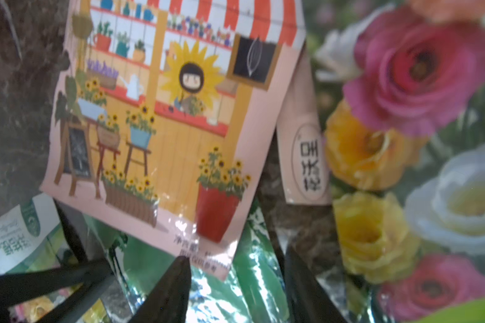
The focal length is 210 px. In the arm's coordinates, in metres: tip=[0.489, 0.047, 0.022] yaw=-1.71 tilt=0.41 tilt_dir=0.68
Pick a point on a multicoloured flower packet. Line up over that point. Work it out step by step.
Multicoloured flower packet: at (422, 124)
Spot straight below the gripper: (241, 254)
Gap right in the image: about 0.059 m
Gap up in the image: about 0.063 m
Image right, in the arm's axes = (cos(yaw), sin(yaw)) = (cos(-1.71), sin(-1.71)) = (-0.139, -0.990)
Image up, in the arm's axes = (-sin(yaw), cos(yaw)) = (0.990, -0.139)
Move = gap right * image right + gap up * image up = 0.059 * (-0.139, -0.990) + 0.063 * (0.990, -0.139) = (0.054, -0.067) m
Goal = tip + move = (0.489, 0.047) + (0.054, -0.067) = (0.543, -0.020) m
Length of the move = sqrt(0.054^2 + (-0.067)^2) = 0.086 m
Already lined up (within 0.02 m)? 0.086 >= 0.02, so no
